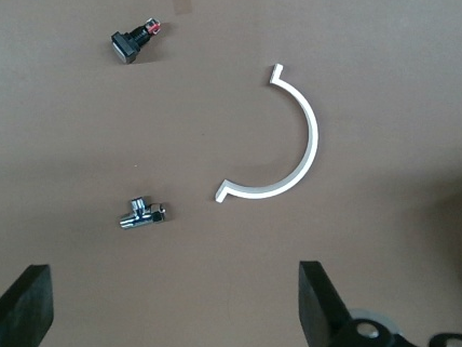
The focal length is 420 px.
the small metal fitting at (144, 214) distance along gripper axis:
15 inches
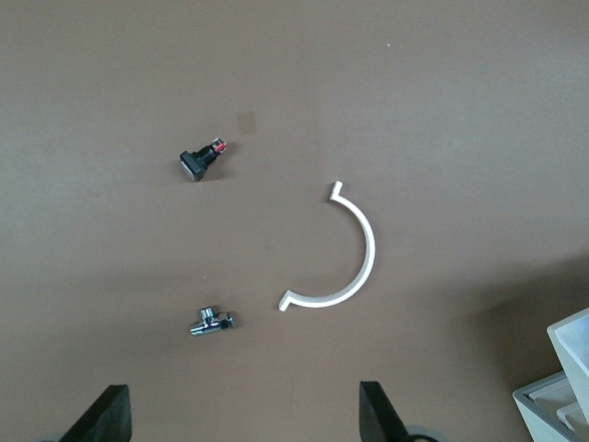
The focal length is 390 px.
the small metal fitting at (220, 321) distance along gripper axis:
15 inches
